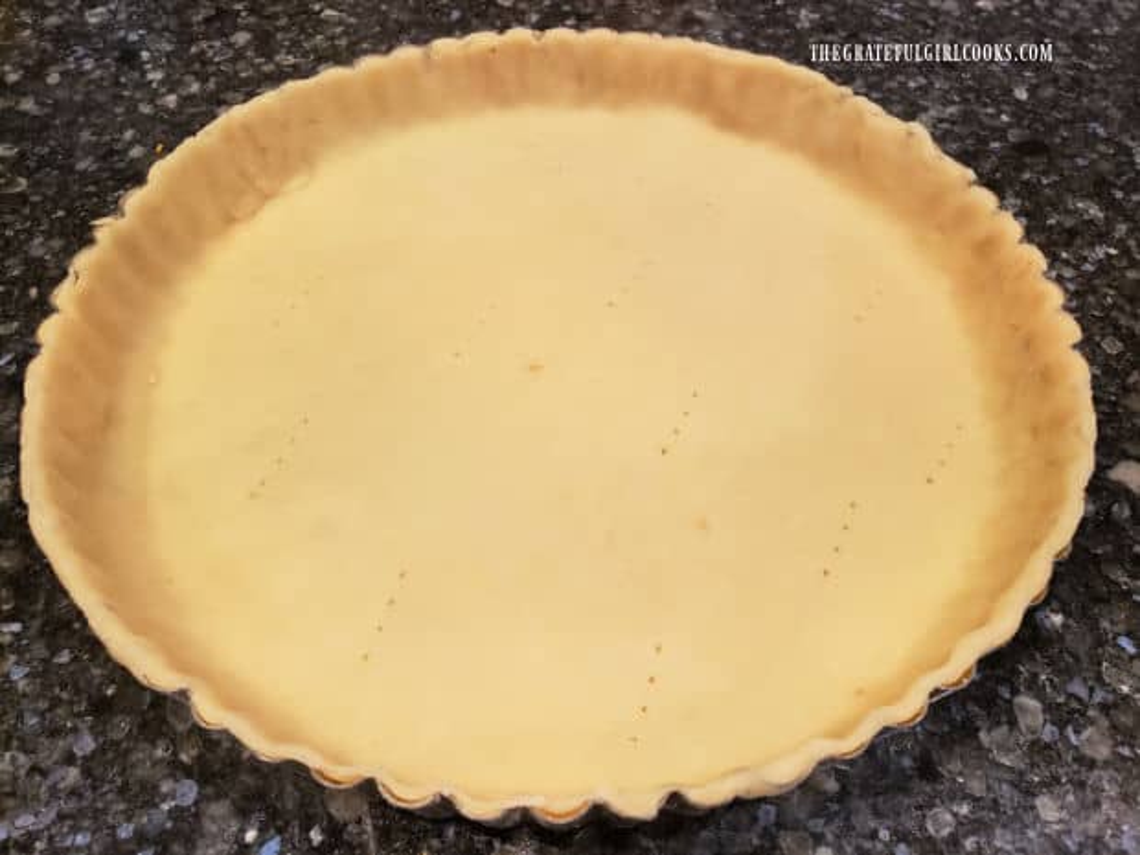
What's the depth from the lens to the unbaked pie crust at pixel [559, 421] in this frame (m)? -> 0.411 metres from the camera.
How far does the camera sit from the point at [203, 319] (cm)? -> That's 43.2 centimetres.
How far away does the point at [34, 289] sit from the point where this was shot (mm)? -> Looks like 465 millimetres.
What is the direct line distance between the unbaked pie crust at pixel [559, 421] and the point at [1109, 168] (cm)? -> My estimate is 21.7 centimetres.
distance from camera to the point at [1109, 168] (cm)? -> The camera is 50.7 centimetres from the point at [1109, 168].
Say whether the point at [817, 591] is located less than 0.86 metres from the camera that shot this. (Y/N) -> Y
